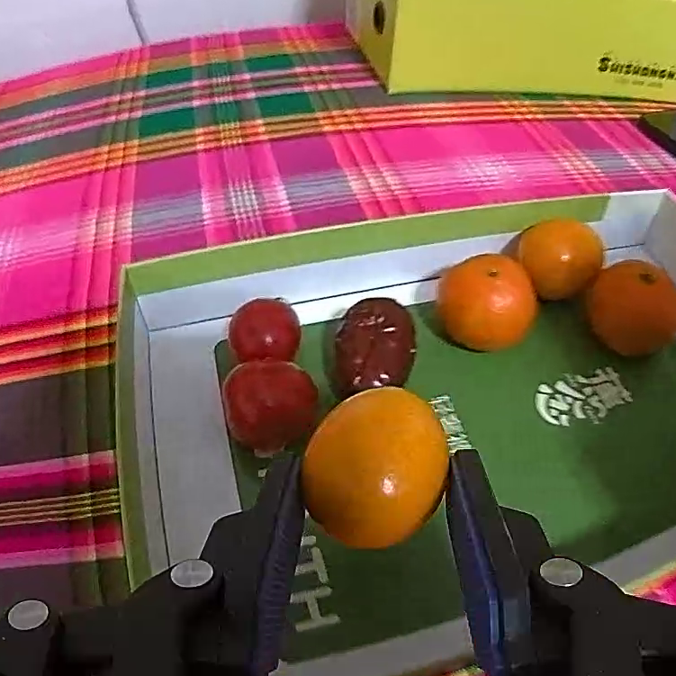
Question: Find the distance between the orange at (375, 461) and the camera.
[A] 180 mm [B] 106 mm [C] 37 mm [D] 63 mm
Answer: [B]

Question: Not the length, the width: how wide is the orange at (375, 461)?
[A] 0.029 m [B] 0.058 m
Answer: [A]

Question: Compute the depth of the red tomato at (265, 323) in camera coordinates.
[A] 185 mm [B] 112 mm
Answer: [A]

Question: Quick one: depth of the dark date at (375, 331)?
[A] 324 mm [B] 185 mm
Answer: [B]

